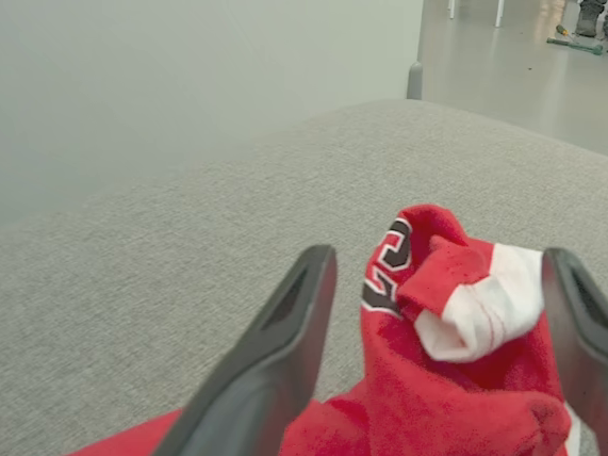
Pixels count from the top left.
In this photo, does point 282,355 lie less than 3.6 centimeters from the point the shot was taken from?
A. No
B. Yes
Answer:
A.
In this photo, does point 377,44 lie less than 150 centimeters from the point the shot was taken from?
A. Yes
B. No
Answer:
A.
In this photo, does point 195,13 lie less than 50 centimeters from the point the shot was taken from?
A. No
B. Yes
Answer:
A.
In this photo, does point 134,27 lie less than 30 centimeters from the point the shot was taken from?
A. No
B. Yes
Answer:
A.
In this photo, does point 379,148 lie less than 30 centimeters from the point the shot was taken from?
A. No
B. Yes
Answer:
A.
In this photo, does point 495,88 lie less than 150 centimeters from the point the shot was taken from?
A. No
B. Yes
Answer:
A.
